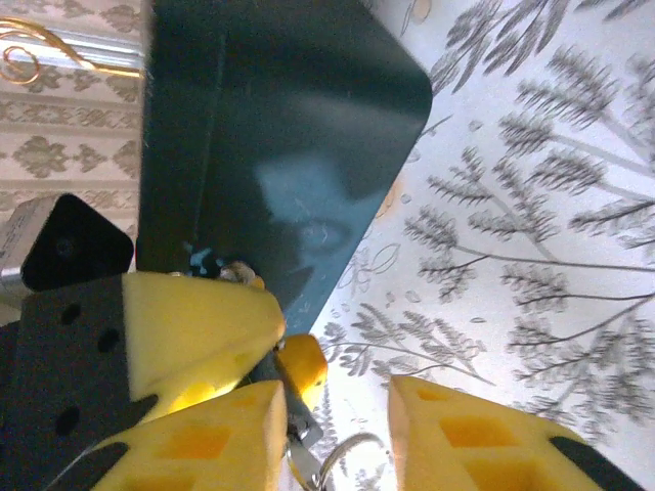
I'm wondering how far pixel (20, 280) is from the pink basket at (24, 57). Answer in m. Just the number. Not visible
